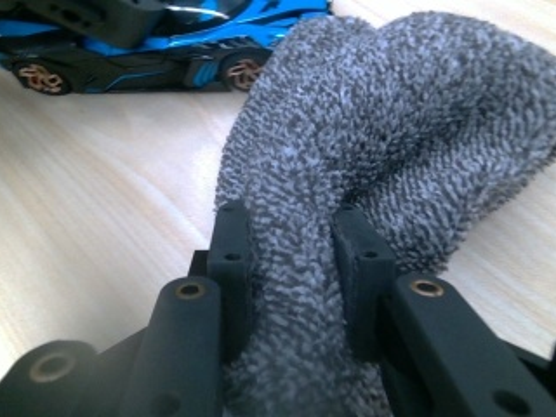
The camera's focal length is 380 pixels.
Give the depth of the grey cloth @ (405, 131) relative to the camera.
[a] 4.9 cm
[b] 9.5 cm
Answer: b
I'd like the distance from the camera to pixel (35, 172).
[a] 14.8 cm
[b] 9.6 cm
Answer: a
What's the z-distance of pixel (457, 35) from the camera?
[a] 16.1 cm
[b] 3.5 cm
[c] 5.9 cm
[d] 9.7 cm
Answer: d
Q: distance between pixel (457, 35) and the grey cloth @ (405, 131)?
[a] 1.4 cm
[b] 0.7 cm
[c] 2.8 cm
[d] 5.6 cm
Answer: c
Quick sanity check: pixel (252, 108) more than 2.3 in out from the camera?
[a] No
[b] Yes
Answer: b
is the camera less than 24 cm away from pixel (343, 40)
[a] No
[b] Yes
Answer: b
